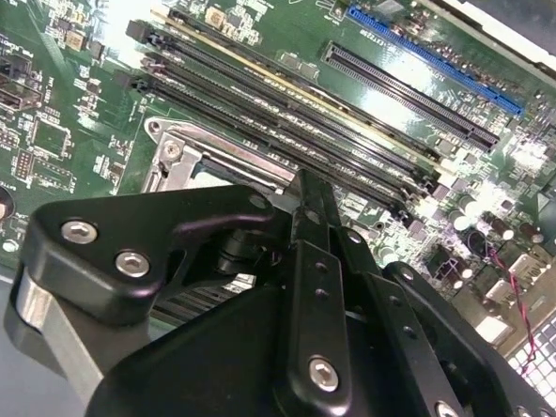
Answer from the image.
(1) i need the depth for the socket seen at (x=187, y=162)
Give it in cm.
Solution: 18.4 centimeters.
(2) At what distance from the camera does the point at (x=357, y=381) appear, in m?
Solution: 0.073 meters.
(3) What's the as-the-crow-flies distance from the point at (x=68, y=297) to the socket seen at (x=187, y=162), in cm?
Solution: 12.3 centimeters.
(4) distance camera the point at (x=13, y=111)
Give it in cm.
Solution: 18.4 centimeters.
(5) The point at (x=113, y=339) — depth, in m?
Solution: 0.067 meters.
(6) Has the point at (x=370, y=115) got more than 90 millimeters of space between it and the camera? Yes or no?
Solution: Yes.
